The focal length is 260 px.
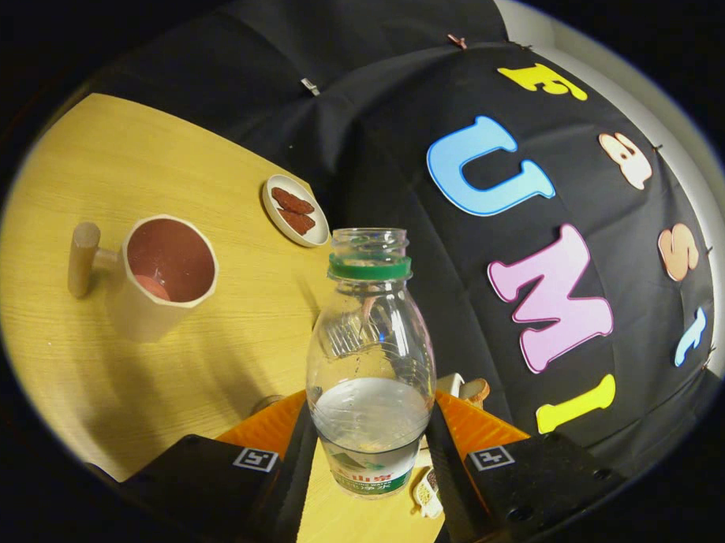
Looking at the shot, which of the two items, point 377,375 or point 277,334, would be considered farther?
point 277,334

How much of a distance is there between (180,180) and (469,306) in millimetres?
677

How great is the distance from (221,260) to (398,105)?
2.509 ft

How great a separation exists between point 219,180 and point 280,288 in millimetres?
282

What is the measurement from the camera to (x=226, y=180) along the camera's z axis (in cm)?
45.3

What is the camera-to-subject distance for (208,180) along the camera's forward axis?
40.3 cm

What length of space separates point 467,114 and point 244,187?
2.203ft

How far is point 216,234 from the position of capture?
1.219 feet

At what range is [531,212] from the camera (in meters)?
0.534

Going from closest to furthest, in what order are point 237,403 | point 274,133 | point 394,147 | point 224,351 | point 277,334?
1. point 237,403
2. point 224,351
3. point 277,334
4. point 394,147
5. point 274,133

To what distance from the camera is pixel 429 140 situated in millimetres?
637

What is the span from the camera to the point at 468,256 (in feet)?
1.918

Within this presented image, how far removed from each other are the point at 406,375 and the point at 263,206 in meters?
0.535

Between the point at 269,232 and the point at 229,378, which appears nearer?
the point at 229,378

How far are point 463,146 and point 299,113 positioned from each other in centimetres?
60.6

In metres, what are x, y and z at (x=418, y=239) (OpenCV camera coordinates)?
(0.139, -0.092, 0.632)

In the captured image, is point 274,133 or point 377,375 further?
point 274,133

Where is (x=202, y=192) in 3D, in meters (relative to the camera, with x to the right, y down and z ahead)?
(-0.285, -0.164, 0.376)

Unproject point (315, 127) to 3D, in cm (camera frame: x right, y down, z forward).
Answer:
(-17.1, -59.3, 77.9)

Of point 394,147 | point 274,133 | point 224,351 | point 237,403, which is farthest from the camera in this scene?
point 274,133

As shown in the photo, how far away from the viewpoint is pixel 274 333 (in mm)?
372

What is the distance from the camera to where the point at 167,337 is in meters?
0.218

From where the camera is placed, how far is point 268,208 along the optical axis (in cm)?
50.7
